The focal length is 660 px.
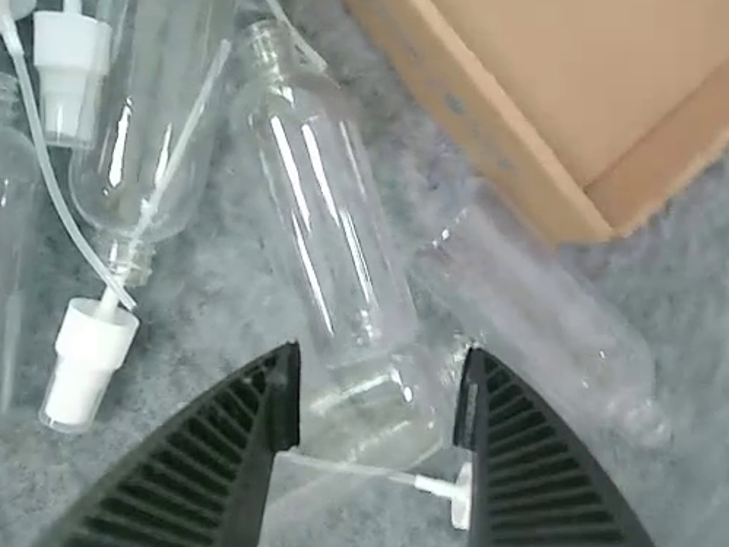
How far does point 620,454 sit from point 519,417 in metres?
0.169

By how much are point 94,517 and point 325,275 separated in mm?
161

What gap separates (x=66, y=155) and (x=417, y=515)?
0.180 m

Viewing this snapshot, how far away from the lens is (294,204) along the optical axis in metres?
0.242

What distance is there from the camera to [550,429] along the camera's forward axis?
0.356 ft

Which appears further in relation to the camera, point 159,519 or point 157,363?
point 157,363

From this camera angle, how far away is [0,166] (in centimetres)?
22.2

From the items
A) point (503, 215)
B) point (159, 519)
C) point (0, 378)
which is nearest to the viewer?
point (159, 519)

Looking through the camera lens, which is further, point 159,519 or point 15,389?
point 15,389

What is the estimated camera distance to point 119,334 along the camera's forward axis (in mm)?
217

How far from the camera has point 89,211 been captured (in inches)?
8.88

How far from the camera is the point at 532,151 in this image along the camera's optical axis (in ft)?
0.650

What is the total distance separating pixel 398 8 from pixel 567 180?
0.245 ft

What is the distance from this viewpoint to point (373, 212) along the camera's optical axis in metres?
0.246

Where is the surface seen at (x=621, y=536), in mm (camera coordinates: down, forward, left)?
(34, 86, -33)

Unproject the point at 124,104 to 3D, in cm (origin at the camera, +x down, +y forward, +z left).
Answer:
(-5.8, 22.6, 8.2)

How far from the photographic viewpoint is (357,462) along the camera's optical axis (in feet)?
0.804
